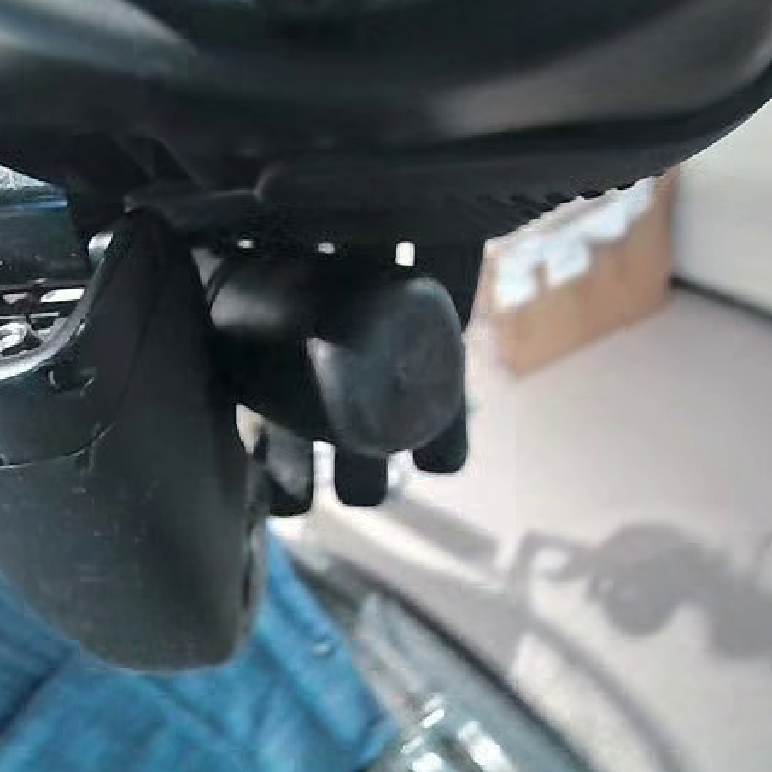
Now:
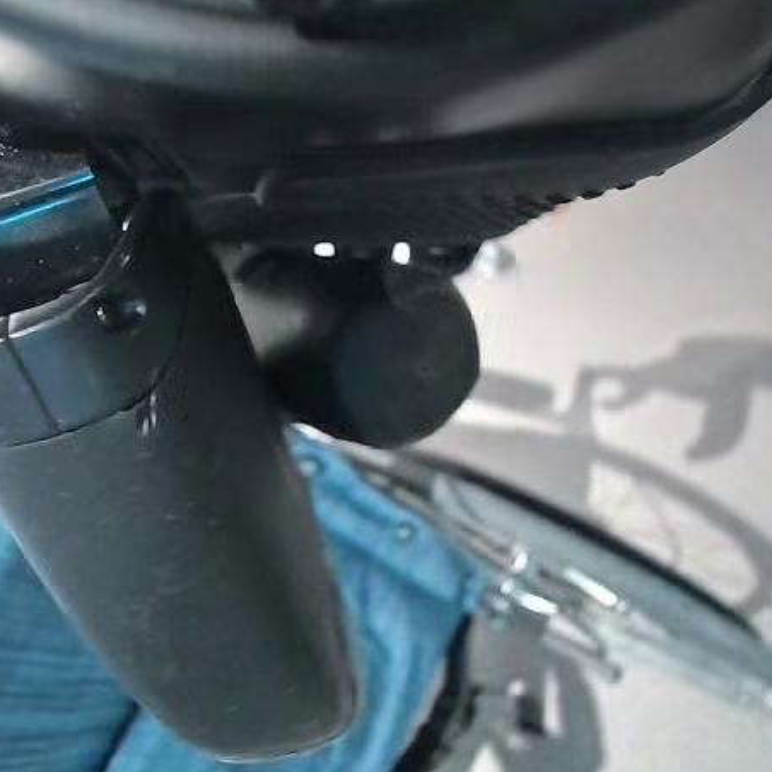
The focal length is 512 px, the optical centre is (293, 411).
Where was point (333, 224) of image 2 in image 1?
on the gripper
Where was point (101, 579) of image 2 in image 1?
moved
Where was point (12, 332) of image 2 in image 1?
moved
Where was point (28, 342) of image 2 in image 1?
moved
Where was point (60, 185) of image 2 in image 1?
moved
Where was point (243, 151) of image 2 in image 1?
on the gripper
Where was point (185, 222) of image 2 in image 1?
on the gripper
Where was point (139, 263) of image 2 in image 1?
on the gripper
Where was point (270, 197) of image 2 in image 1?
on the gripper
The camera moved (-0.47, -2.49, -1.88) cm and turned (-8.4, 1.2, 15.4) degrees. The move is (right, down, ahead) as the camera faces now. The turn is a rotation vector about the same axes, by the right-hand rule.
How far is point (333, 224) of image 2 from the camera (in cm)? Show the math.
In image 1: it moves with the camera, so can't triangulate
Depth ≈ 6.4 cm
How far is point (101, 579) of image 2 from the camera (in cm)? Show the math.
In image 1: it moved, so can't triangulate
Depth ≈ 7.1 cm
